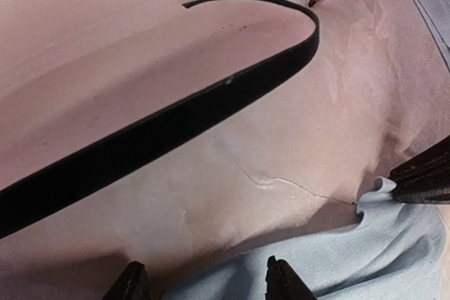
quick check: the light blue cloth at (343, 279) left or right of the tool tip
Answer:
My answer: right.
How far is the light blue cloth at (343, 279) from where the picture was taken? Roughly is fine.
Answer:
Maybe 4 inches.
